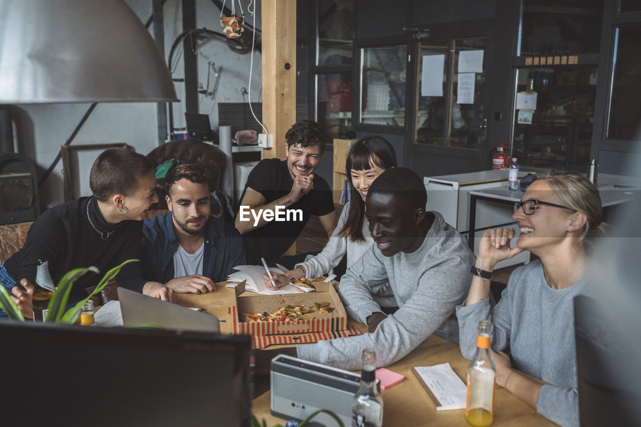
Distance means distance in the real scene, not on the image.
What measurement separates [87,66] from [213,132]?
22.5 feet

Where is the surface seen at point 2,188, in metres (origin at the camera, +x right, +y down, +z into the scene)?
(-3.57, -0.28, 6.07)

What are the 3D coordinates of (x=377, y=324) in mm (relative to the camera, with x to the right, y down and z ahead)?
(179, 349, 1704)

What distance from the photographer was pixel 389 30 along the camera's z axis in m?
6.50

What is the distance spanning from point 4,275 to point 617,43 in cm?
466

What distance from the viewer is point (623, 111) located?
447 cm

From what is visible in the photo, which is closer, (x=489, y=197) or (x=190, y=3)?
(x=489, y=197)

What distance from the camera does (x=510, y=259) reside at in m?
4.77

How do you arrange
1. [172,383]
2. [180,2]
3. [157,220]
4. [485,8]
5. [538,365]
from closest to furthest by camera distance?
[172,383] → [538,365] → [157,220] → [485,8] → [180,2]

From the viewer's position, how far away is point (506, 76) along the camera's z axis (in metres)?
5.16

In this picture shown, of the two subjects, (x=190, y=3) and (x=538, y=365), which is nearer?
(x=538, y=365)

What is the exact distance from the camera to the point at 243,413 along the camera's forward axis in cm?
70

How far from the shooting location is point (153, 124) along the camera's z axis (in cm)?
789

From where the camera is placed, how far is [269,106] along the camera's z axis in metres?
3.34

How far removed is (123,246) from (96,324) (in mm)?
743

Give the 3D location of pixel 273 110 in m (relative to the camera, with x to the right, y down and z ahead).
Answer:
(-0.29, -0.63, 3.32)

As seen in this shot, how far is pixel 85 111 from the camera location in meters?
7.29

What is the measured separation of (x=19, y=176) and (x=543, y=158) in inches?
223

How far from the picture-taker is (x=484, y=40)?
5.38 meters

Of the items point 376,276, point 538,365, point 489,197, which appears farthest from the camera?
point 489,197

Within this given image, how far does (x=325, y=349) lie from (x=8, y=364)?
2.82ft

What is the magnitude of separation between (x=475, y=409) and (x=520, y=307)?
19.8 inches

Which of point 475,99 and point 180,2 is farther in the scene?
point 180,2
